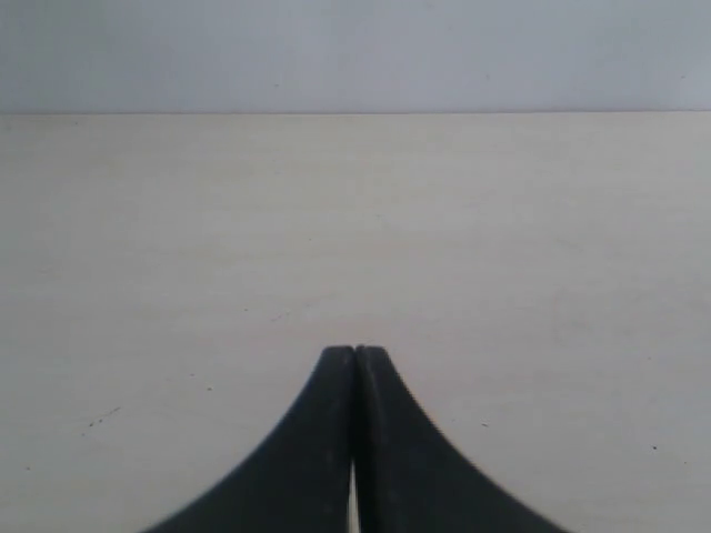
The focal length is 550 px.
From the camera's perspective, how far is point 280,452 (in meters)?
0.076

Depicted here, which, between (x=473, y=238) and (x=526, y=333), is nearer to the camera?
(x=526, y=333)

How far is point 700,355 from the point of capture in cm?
35.9

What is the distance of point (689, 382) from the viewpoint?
1.120 feet

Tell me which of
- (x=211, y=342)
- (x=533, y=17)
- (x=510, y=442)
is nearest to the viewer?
(x=510, y=442)

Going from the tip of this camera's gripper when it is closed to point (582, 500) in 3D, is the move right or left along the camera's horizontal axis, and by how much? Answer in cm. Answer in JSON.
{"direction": "right", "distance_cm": 11.4}

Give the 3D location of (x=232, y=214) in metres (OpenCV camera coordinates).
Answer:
(-0.108, -0.024, 0.487)

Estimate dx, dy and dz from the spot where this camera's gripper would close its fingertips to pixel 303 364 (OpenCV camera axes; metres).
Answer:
(-0.033, 0.046, 0.228)

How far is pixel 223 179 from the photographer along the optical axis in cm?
53.8

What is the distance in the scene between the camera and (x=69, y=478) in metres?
0.285

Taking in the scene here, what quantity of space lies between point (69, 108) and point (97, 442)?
477 mm

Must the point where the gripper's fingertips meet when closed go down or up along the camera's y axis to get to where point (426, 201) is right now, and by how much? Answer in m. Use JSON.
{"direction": "up", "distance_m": 0.069}

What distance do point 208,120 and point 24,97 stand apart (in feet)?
0.680

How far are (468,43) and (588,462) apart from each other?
484 millimetres

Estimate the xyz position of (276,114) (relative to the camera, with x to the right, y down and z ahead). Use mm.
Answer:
(-95, -155, 668)

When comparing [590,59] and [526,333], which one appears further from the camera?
[590,59]

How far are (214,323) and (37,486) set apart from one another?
0.135 metres

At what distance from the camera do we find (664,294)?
408 mm

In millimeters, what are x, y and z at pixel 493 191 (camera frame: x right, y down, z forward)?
(135, -48, 526)

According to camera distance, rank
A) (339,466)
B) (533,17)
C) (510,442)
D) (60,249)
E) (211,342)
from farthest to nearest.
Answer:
(533,17)
(60,249)
(211,342)
(510,442)
(339,466)

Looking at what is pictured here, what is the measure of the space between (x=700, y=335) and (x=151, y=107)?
1.948ft

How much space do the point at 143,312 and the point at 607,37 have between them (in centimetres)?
58.7

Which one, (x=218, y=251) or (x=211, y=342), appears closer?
(x=211, y=342)

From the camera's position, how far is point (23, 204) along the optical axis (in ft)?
1.619

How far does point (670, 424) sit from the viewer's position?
31.7 centimetres

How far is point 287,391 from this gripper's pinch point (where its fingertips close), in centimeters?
22.4

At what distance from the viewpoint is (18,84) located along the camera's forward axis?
2.052 ft
